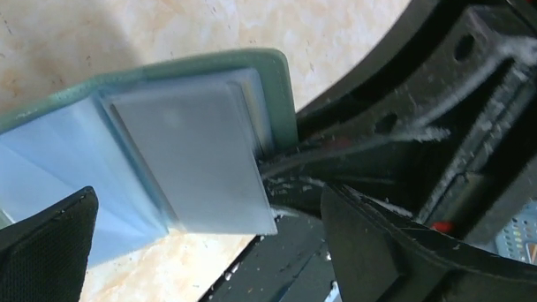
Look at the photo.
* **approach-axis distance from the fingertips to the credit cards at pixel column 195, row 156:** 1 in
